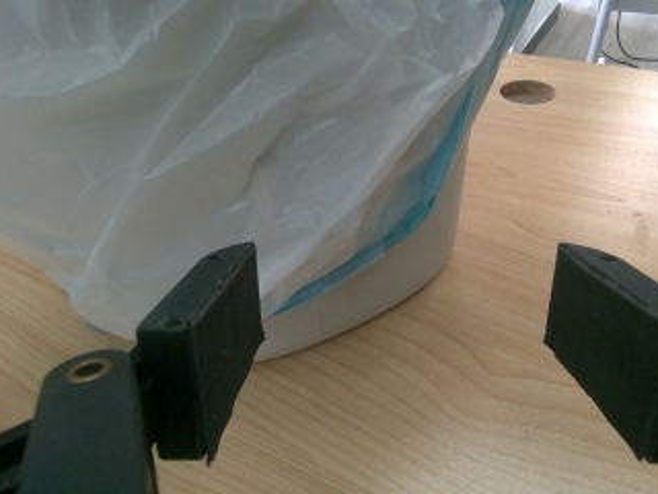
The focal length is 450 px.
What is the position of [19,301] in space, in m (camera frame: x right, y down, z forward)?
(-0.187, 0.033, 0.287)

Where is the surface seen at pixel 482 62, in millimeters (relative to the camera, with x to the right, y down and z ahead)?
(46, -55, 131)

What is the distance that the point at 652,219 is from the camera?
26.1cm

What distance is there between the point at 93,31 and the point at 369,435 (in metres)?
0.176

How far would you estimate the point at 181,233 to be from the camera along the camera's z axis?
0.489ft

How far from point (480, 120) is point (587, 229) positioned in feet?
0.489

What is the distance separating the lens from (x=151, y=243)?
0.483 ft

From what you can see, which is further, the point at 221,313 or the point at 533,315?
the point at 533,315

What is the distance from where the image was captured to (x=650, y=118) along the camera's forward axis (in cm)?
34.1

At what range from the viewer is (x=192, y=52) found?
0.121 meters

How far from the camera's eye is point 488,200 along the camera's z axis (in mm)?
296

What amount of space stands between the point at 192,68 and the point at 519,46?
73.99 inches

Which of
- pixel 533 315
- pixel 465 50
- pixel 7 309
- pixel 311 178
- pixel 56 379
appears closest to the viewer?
pixel 56 379

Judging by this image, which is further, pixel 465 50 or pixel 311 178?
pixel 311 178

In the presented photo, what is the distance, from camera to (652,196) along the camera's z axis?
0.276m

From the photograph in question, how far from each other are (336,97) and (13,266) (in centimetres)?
28.3

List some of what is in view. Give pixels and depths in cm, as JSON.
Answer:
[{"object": "thin plastic bag", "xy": [186, 132], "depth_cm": 13.0}]

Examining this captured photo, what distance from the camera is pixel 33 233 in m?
0.140
